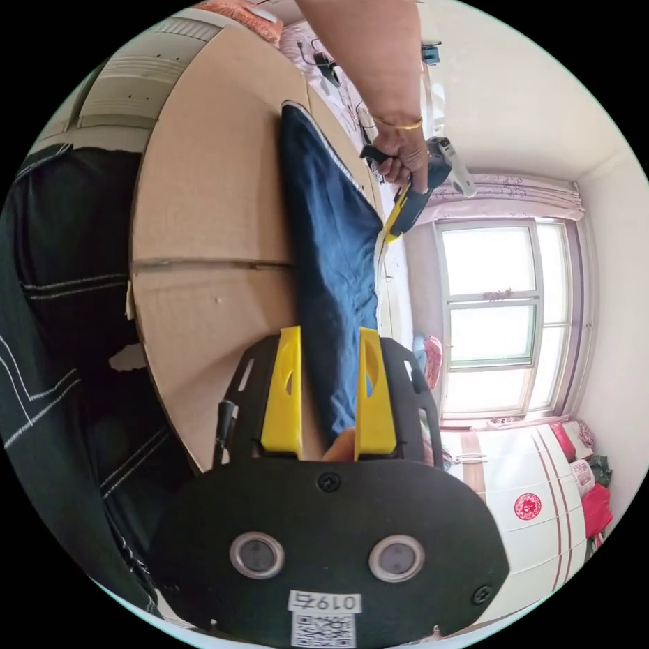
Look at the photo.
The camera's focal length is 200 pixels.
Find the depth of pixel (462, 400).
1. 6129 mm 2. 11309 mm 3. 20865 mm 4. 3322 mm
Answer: 4.
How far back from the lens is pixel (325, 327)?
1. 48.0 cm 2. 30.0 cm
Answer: 2.
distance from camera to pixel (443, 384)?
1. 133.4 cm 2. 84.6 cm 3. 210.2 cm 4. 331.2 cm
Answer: 4.
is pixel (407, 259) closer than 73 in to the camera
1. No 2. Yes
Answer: 1.
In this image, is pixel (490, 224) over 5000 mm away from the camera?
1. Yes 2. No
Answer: 2.
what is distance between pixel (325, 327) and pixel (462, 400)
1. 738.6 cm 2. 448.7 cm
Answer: 2.
